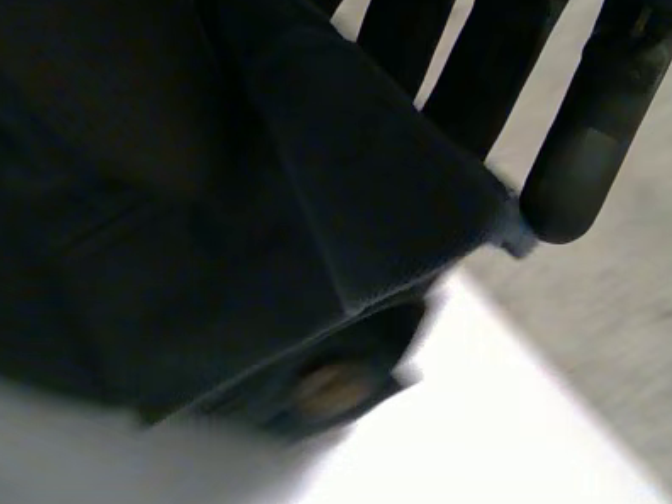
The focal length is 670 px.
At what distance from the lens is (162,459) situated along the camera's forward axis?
1.040 feet

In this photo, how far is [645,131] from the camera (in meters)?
0.54

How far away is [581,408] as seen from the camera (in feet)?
1.90

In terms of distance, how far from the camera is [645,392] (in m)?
0.56

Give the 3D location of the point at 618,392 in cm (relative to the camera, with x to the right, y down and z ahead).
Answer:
(24.1, 12.0, 56.9)

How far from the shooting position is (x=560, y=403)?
1.841ft

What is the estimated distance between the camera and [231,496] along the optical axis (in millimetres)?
326

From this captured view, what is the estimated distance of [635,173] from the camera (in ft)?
1.78

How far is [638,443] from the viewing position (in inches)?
22.47

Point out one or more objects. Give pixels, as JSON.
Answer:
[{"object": "round fastener", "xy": [331, 391]}]

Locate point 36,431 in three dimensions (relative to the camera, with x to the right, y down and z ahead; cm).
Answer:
(-12.6, 7.6, 28.7)
